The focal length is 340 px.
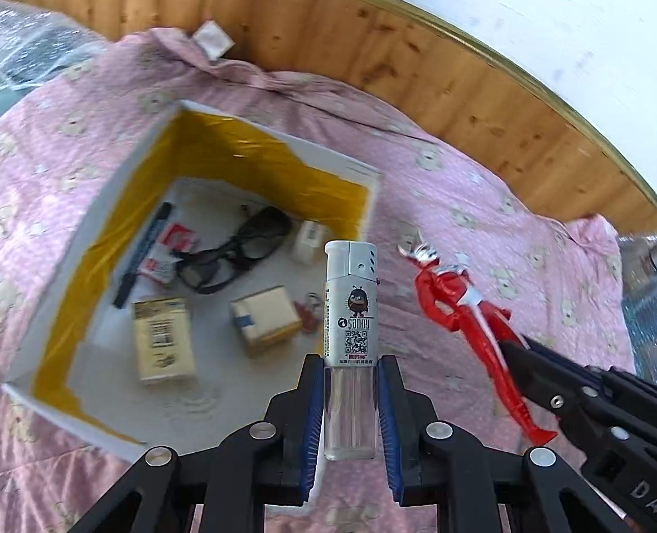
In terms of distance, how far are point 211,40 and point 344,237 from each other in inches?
15.43

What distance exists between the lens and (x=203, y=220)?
1.238 ft

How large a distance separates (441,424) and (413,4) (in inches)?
20.46

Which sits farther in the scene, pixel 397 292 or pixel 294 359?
pixel 397 292

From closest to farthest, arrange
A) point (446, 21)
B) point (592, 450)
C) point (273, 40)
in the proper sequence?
point (592, 450) → point (446, 21) → point (273, 40)

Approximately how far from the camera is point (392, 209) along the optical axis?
1.570ft

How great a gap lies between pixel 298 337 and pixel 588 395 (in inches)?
11.28

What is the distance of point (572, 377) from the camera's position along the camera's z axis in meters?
0.104

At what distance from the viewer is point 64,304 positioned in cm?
21.4

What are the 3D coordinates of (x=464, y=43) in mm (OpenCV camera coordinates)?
(194, -331, 395)

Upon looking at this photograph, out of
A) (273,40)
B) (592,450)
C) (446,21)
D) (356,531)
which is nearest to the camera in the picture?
(592,450)

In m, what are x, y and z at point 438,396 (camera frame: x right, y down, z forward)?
(0.126, 0.151, 0.363)

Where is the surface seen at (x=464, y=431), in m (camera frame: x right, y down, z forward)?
(0.034, 0.042, 0.074)

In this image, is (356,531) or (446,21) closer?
(356,531)

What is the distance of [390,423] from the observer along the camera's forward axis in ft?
0.273

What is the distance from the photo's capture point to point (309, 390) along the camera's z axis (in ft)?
0.322

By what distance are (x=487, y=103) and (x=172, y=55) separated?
0.538 meters

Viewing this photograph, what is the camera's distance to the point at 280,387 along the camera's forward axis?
0.318 m

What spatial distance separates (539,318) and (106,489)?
61.9 cm

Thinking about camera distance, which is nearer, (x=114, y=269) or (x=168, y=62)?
(x=114, y=269)

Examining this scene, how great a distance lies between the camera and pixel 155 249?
1.083 feet

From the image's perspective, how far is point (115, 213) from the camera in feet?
0.867

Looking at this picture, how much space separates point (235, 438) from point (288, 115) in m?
0.506
